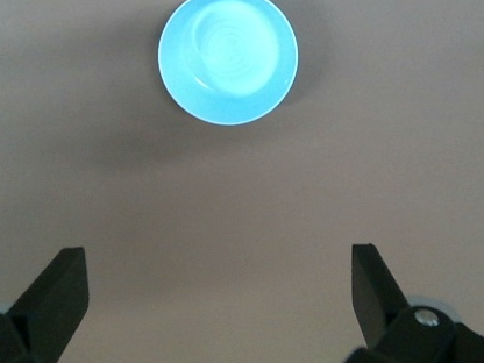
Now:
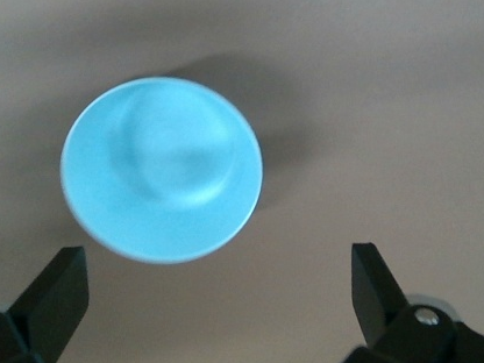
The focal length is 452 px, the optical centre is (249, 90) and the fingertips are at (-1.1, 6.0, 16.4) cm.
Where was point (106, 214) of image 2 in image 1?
[181, 90]
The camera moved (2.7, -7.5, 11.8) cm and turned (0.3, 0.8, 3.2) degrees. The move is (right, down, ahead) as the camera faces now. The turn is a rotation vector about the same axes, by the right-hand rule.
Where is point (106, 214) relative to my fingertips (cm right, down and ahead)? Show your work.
Same point in image 1: (181, 90)
Lens distortion: small
Corrected for the turn = (181, 90) rotated by (-0.3, -0.8, -3.2) degrees = (175, 96)
Parallax in y = 96 − 214 = -118 px
Pixels from centre = 96 − 90 = 6 px
Depth = (focal length × move down − pixels from centre × move ahead) ÷ parallax = (452 × (-7.5) − 6 × 11.8) ÷ (-118) = (-3390 − 70.8) ÷ (-118) = -3460.8 ÷ (-118) = 29.3 cm
Right of the camera = (x − centre x) × depth ÷ focal length = (106 − 249) × 29.3 ÷ 452 = -9.3 cm
Down from the camera = (y − centre y) × depth ÷ focal length = (214 − 90) × 29.3 ÷ 452 = 8.0 cm
Offset = (right, down, depth) − fingertips = (-9.3, 8.0, 29.3) − (-1.1, 6.0, 16.4) = (-8.2, 2.0, 12.9) cm
Would closing now pinch that exact spot? no
